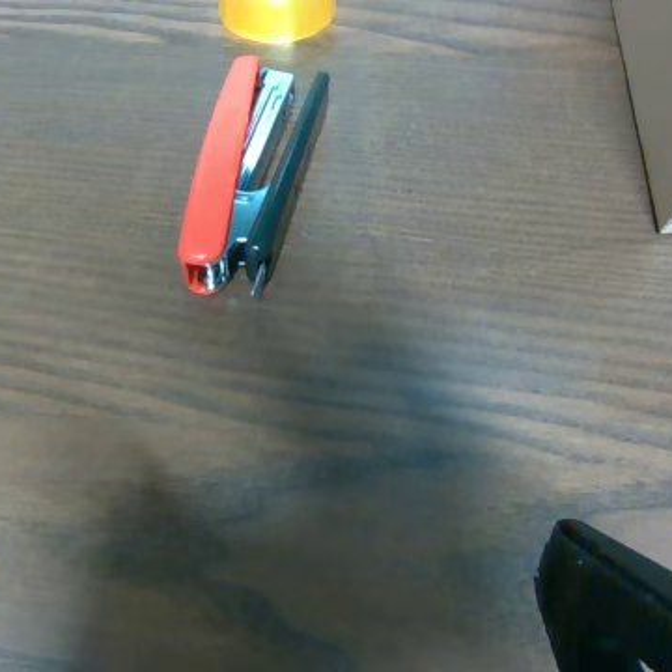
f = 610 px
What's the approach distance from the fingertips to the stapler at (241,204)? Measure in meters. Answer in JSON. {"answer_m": 0.133}
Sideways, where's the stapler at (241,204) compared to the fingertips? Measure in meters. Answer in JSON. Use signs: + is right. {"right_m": -0.004}
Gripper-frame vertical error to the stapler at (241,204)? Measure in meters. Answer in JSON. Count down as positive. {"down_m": -0.022}
